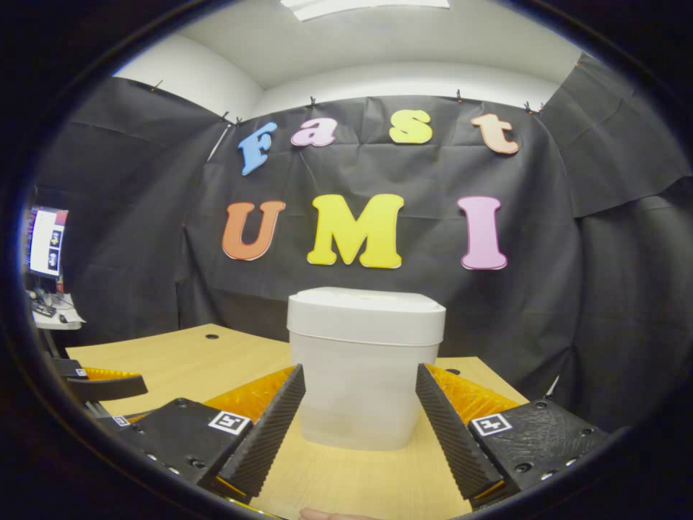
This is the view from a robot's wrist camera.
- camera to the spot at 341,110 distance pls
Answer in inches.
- 38.6in.
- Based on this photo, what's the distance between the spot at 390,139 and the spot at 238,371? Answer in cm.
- 113.2cm.
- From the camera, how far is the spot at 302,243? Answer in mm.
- 890mm.
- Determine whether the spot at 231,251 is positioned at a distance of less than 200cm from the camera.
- Yes.
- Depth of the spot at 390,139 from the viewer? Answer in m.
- 0.879m.
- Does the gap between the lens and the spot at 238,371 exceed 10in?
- Yes.
